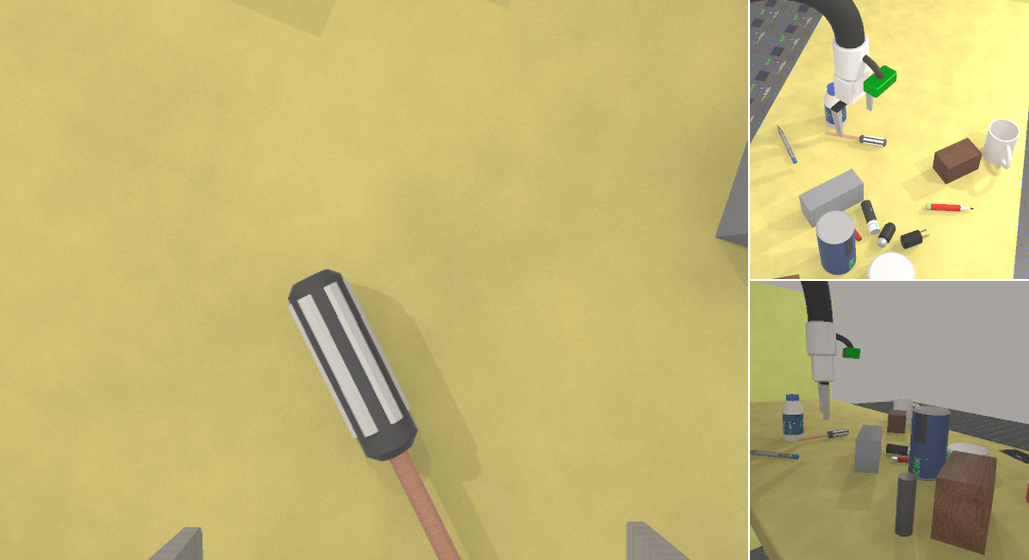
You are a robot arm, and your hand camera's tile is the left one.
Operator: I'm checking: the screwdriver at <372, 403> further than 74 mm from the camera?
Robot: Yes.
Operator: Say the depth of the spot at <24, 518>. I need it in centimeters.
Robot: 20.5
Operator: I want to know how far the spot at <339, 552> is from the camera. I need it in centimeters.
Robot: 20.2
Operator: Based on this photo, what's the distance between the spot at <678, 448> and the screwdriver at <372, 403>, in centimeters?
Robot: 10.3
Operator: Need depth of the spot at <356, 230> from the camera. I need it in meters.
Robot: 0.201
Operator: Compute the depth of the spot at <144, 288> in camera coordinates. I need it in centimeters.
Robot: 20.3
